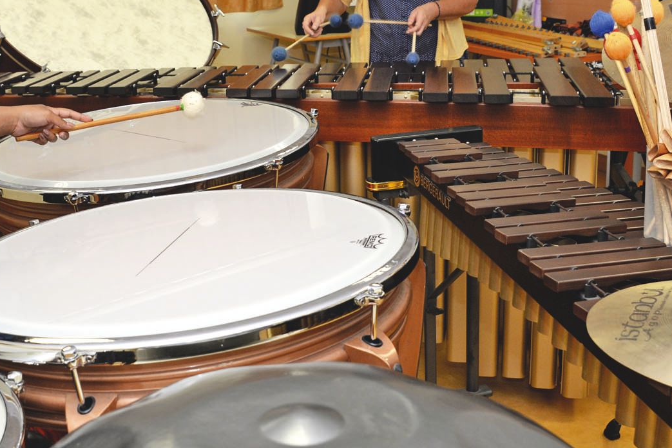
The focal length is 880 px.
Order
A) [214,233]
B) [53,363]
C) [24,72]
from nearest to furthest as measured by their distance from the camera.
[53,363] < [214,233] < [24,72]

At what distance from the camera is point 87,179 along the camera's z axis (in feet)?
6.04

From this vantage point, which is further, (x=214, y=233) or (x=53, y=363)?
(x=214, y=233)

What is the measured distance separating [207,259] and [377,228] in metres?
0.31

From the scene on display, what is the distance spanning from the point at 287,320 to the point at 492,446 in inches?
23.3

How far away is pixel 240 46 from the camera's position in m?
6.62

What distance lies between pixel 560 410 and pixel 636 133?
0.91 m

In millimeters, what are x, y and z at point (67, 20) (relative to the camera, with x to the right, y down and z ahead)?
(-1126, -855, 3562)

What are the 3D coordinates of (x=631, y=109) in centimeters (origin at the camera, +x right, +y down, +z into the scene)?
(78, -31, 237)

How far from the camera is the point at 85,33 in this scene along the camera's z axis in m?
3.56

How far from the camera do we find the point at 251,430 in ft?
2.10

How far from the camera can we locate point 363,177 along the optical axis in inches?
101

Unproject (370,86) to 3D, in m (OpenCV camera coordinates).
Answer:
(0.10, -0.39, 2.47)

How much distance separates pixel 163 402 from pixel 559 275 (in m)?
0.82

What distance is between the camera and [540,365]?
263cm

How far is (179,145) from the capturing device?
2.10 m

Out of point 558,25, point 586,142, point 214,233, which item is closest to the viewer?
point 214,233

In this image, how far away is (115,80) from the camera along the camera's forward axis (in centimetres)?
271

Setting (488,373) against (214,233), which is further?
(488,373)

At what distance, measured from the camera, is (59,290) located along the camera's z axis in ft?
4.38

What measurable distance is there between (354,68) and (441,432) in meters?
2.22

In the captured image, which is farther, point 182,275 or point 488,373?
point 488,373

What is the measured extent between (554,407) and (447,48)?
1.55 m
